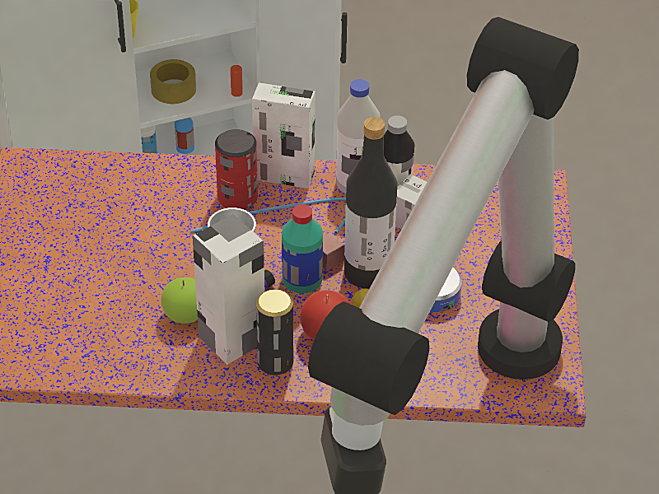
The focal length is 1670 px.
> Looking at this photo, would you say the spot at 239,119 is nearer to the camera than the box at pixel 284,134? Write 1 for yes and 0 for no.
0
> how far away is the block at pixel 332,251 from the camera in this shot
About 2.59 metres.
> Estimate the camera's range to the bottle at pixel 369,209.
About 2.46 metres.
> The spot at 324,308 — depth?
About 2.45 metres.
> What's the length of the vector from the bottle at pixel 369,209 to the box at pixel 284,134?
About 0.28 metres.
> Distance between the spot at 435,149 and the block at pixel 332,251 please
About 1.52 metres.
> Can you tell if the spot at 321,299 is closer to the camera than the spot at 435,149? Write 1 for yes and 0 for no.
1
